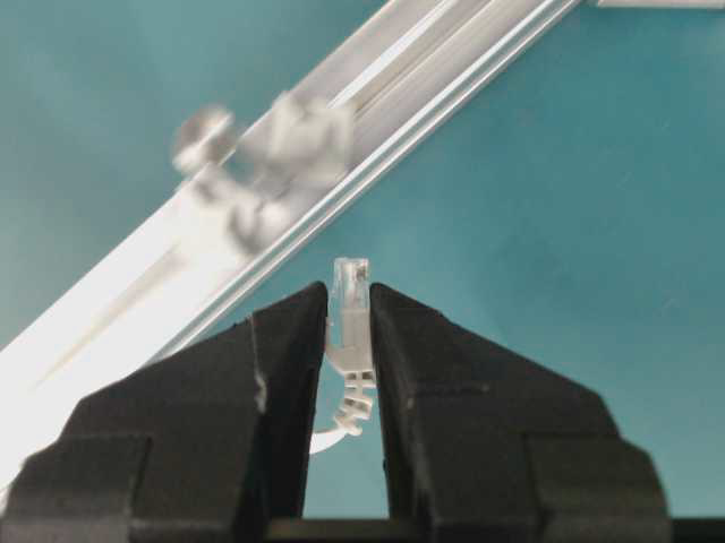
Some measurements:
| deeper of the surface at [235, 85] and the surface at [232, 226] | surface at [235, 85] |
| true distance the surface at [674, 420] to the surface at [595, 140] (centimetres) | 8.6 |
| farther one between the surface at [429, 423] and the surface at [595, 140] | surface at [595, 140] |
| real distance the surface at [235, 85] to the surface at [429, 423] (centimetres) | 17.9 |
